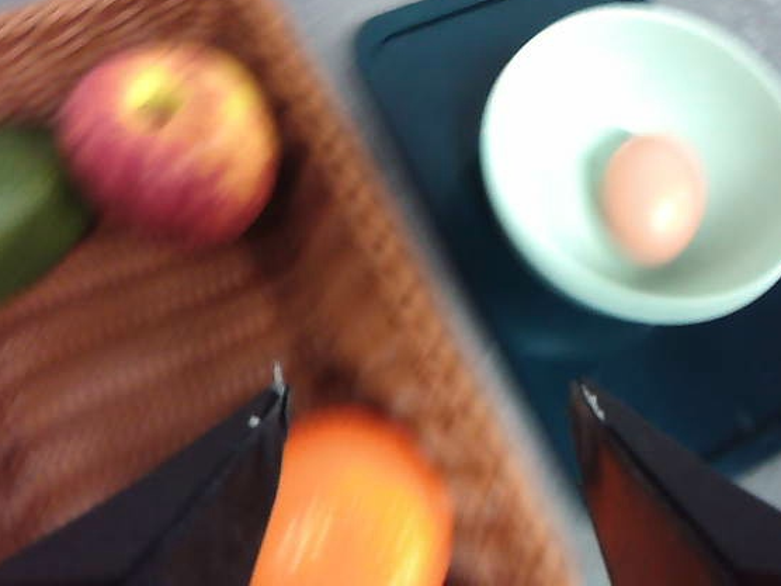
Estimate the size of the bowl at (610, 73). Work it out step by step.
True size ≈ 13.8 cm
Edge pixels: (528, 43), (770, 286)
Size in pixels = √((770 − 528)² + (286 − 43)²) = 343 px
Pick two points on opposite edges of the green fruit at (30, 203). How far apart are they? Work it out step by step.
True size ≈ 5.9 cm
Edge pixels: (30, 129), (30, 283)
Size in pixels = 283 − 129 = 154 px
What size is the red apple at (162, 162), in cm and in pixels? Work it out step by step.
True size ≈ 7.0 cm
Edge pixels: (145, 230), (194, 45)
Size in pixels = √((194 − 145)² + (230 − 45)²) = 191 px
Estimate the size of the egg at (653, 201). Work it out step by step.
True size ≈ 6.6 cm
Edge pixels: (653, 135), (653, 266)
Size in pixels = 266 − 135 = 131 px
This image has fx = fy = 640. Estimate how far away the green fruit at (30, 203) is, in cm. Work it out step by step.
Distance from the camera = focal length × true size ÷ size in pixels = 640 × 5.9 ÷ 154 = 24.5 cm
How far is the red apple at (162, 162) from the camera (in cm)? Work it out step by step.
Distance from the camera = focal length × true size ÷ size in pixels = 640 × 7.0 ÷ 191 = 23.5 cm
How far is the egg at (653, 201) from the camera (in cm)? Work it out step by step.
Distance from the camera = focal length × true size ÷ size in pixels = 640 × 6.6 ÷ 131 = 32.2 cm
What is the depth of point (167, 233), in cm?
24.4
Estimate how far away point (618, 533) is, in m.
0.102
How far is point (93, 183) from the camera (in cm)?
22.6
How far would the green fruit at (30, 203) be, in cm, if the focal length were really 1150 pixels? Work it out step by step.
Distance from the camera = focal length × true size ÷ size in pixels = 1150 × 5.9 ÷ 154 = 44.1 cm
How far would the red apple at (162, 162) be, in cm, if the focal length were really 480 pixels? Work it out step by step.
Distance from the camera = focal length × true size ÷ size in pixels = 480 × 7.0 ÷ 191 = 17.6 cm
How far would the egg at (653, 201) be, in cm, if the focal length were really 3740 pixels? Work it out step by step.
Distance from the camera = focal length × true size ÷ size in pixels = 3740 × 6.6 ÷ 131 = 188.4 cm
